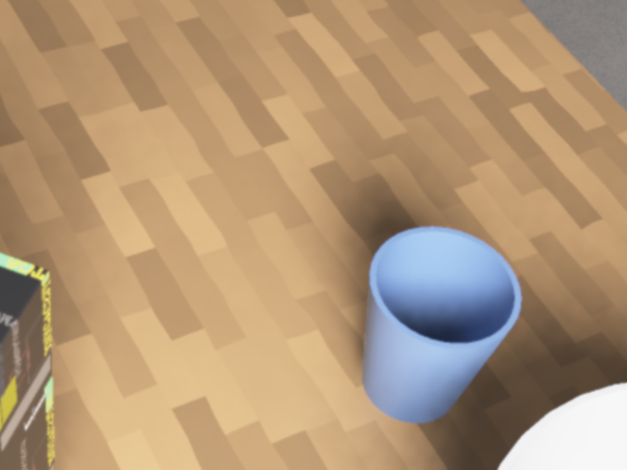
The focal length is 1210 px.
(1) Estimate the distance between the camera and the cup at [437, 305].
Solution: 62.3cm
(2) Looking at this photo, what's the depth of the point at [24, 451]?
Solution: 43.2cm
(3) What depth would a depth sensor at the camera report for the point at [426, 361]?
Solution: 56.0cm
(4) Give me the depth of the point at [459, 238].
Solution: 59.3cm
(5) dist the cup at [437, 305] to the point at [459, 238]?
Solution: 4.7cm
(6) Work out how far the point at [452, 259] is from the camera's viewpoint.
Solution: 60.2cm
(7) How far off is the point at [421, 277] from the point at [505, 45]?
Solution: 27.1cm
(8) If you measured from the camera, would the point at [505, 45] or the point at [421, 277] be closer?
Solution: The point at [421, 277]
